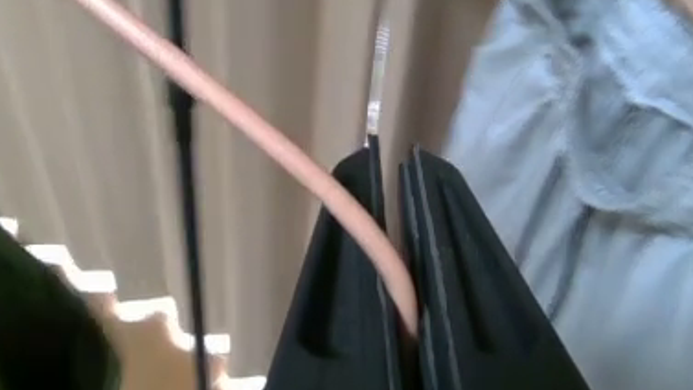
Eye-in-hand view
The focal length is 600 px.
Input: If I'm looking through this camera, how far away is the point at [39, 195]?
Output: About 142.4 cm
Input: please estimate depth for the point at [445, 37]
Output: About 67.1 cm
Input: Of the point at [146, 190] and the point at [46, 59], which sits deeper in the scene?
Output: The point at [146, 190]
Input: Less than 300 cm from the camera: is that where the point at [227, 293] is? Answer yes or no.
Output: Yes
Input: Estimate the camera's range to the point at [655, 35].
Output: About 40.3 cm
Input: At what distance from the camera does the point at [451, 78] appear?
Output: About 69.0 cm
